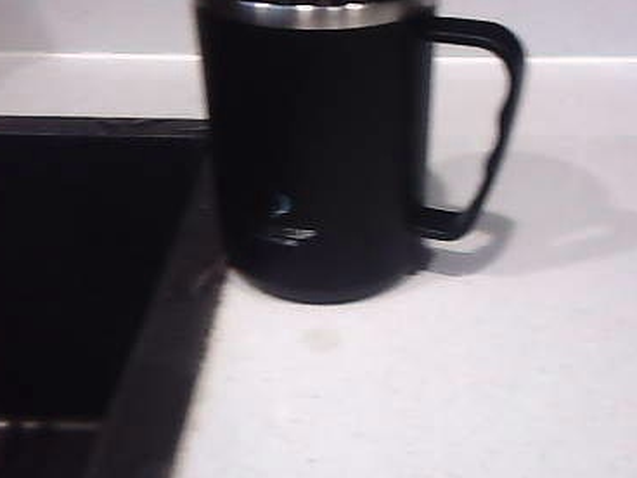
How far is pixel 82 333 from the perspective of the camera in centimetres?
48.0

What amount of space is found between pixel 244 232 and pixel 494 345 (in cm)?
10.0

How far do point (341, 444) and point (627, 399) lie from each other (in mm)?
95

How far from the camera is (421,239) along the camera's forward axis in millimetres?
307

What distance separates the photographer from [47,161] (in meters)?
0.426

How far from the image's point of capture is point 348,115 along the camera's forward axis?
25.9 centimetres

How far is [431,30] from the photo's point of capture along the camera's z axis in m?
0.256

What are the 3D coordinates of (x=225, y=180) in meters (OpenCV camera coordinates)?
(-0.034, -0.021, 0.291)

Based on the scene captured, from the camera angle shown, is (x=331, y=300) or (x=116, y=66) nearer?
(x=331, y=300)

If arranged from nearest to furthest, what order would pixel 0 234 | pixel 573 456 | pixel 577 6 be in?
pixel 573 456 < pixel 0 234 < pixel 577 6

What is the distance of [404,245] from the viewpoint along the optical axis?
29.6 centimetres

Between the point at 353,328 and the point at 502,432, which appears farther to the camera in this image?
the point at 353,328

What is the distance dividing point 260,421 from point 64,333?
27.1 centimetres

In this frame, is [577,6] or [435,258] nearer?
[435,258]

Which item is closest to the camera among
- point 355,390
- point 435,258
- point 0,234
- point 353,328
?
point 355,390

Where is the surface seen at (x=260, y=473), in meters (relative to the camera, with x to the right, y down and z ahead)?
(-0.017, 0.069, 0.227)

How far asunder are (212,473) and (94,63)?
374 mm

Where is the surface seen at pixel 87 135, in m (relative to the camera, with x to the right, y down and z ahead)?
(-0.119, -0.053, 0.418)

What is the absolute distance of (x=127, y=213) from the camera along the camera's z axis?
436mm

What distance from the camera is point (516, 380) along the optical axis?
25.9 centimetres

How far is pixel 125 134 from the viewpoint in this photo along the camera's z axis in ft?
1.368

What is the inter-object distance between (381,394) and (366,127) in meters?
0.088

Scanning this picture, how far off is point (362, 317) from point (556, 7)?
311 millimetres
